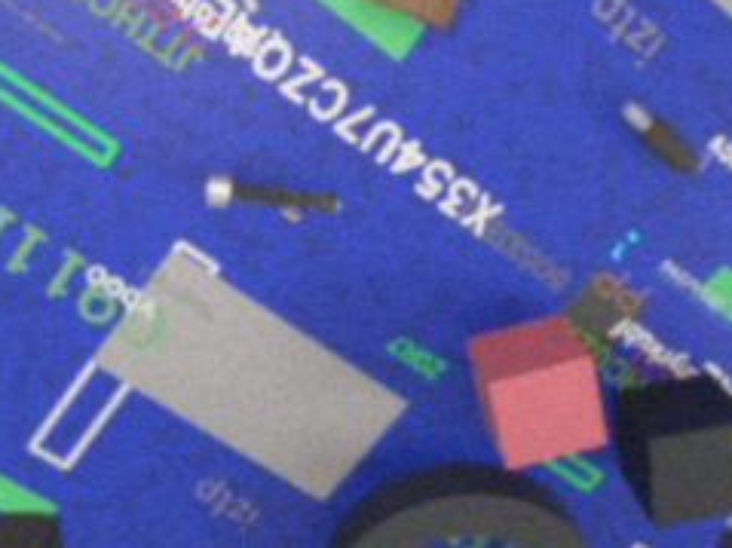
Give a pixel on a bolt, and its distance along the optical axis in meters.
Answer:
[267,194], 0.333 meters

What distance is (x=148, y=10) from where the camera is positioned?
0.314 metres

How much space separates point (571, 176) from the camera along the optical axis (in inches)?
13.90

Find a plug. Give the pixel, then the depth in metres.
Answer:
(663, 139), 0.341 metres

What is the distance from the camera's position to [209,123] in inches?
13.00

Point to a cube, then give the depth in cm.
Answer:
[537,390], 34.1 cm

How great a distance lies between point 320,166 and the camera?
341 millimetres

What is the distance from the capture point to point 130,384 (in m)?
0.362
